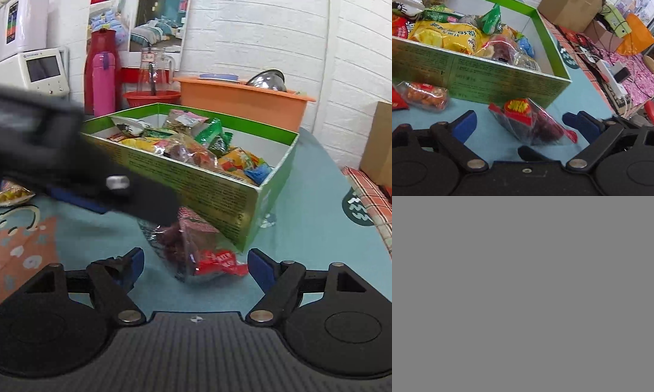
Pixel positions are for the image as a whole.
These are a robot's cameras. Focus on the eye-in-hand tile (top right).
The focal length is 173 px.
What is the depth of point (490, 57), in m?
0.170
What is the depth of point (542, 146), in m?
0.200
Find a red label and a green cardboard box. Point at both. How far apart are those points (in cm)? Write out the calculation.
Red label: pixel (522, 114), depth ≈ 16.5 cm
Green cardboard box: pixel (458, 67), depth ≈ 15.3 cm
Gap across the image ≈ 7.5 cm
Depth gap = 16.5 - 15.3 = 1.2 cm
Distance = √(gap across the image² + depth gap²) = √(7.5² + 1.2²) = 7.6 cm
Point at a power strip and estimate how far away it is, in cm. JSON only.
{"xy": [613, 81], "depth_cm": 61.9}
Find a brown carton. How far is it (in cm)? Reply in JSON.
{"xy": [569, 0], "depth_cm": 68.4}
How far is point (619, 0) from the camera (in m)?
1.058
